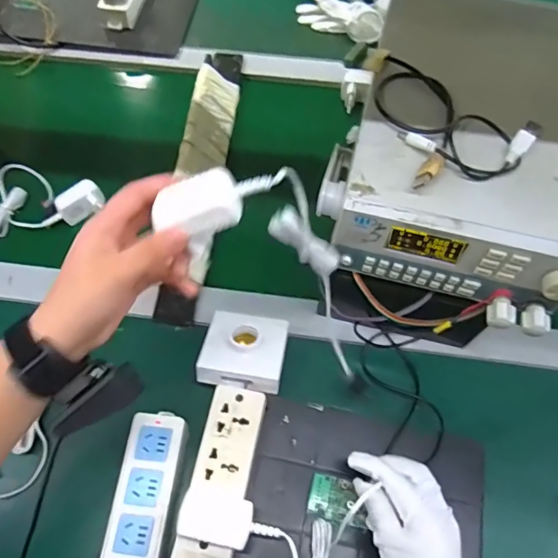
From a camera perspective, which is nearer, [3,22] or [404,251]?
[404,251]

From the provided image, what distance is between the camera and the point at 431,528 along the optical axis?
371 millimetres

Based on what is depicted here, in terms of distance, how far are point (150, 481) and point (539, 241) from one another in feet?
1.345

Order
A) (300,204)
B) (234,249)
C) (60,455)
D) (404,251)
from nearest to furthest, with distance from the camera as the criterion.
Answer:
(300,204), (404,251), (60,455), (234,249)

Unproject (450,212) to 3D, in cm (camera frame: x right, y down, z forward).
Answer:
(14.1, -5.4, 39.3)

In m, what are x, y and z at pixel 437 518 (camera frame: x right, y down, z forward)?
(0.130, 0.197, 0.374)

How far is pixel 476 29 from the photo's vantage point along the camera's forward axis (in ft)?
1.547

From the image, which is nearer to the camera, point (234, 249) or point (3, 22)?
point (234, 249)

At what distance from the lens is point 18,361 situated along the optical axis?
302mm

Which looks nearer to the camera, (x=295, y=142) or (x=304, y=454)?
(x=304, y=454)

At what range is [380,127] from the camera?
17.10 inches

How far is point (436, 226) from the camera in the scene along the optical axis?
38.8 centimetres

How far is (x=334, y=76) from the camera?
780 mm

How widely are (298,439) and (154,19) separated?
75.6 cm

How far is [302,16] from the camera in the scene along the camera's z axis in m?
0.863

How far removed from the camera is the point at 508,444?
0.653 metres

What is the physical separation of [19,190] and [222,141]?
28.8cm

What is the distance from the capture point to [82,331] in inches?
12.38

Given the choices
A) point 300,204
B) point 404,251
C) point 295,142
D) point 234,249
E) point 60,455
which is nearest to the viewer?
point 300,204

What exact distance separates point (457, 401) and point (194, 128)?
566 mm

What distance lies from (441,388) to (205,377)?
0.427 metres

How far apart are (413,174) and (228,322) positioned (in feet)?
0.813

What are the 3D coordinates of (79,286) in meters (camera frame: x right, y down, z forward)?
(-0.134, 0.006, 0.310)
